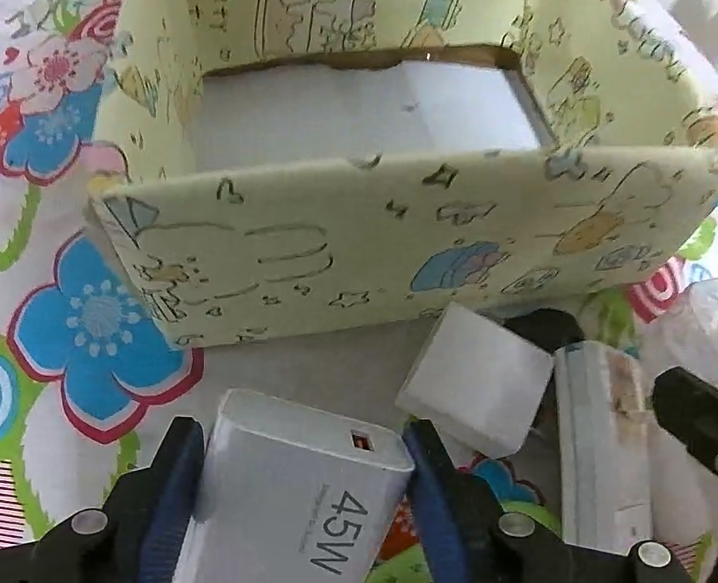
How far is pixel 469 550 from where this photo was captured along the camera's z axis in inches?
2.80

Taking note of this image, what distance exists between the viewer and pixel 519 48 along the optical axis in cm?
23.4

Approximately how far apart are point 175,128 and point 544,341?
0.534 ft

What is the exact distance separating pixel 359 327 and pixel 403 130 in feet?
0.329

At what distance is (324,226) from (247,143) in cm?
12.0

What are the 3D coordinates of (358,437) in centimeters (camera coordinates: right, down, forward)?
(0.0, 3.4, 11.1)

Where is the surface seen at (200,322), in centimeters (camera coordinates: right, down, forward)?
(-5.0, 1.0, 14.9)

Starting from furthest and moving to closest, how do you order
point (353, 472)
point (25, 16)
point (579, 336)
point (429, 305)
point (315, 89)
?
point (25, 16) > point (315, 89) > point (579, 336) > point (429, 305) > point (353, 472)

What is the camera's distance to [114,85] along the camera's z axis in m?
0.105

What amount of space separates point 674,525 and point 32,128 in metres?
0.368

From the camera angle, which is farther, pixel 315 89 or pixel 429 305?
pixel 315 89

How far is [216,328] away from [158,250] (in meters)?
0.052

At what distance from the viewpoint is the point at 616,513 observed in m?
0.136

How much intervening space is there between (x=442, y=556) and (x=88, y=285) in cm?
17.3

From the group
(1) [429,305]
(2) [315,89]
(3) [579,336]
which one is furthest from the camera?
(2) [315,89]

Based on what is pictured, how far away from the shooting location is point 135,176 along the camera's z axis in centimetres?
10.5

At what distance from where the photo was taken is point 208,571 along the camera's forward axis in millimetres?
93

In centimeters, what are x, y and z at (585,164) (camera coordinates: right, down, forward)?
(5.6, -3.1, 10.9)

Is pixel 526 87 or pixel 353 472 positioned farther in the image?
pixel 526 87

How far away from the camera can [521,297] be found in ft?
0.601

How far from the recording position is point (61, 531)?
63mm

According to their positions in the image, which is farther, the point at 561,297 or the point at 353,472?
the point at 561,297

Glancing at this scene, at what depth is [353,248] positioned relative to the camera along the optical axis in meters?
0.123
